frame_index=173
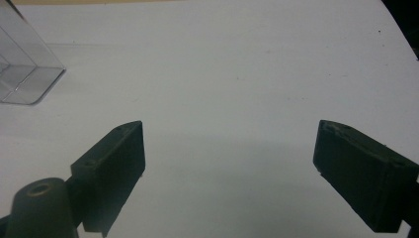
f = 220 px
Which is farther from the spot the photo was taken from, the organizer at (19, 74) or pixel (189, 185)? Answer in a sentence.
That would be the organizer at (19, 74).
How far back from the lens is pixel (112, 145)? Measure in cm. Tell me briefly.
About 7.5 centimetres.
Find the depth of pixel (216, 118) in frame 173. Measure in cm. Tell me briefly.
18.8 centimetres.
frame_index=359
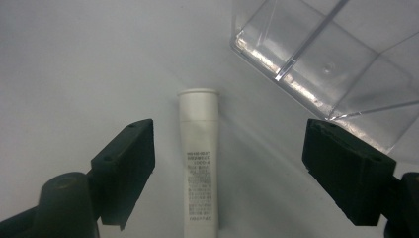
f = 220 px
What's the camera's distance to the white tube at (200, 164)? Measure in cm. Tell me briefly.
12.0 centimetres.
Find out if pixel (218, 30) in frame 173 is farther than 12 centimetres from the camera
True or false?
True.
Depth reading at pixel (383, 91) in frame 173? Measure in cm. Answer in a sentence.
I'd say 18.6 centimetres.
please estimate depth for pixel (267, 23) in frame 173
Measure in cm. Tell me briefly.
26.4 centimetres.
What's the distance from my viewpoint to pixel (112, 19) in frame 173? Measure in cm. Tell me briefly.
About 31.7 centimetres from the camera.
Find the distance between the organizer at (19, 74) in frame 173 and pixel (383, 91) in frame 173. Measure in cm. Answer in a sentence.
They're about 38.7 centimetres apart.
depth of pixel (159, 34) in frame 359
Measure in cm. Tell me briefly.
16.0 centimetres or so.
